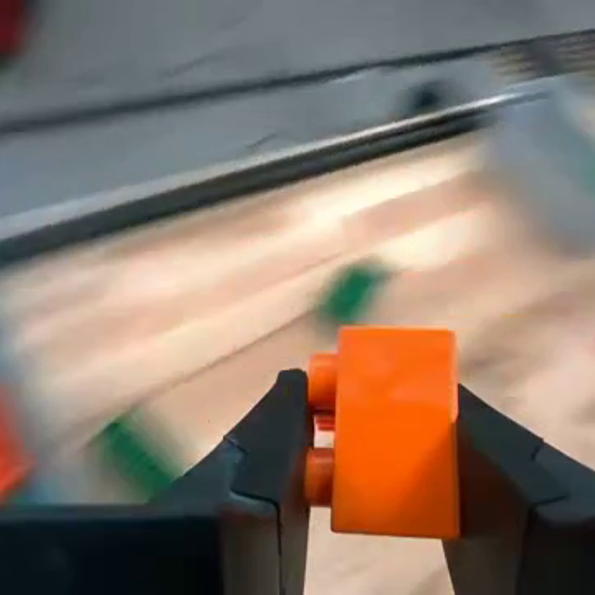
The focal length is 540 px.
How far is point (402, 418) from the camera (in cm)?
8.4
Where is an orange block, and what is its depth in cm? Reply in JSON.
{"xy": [397, 432], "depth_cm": 8.3}
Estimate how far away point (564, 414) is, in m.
0.46
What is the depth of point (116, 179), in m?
1.54
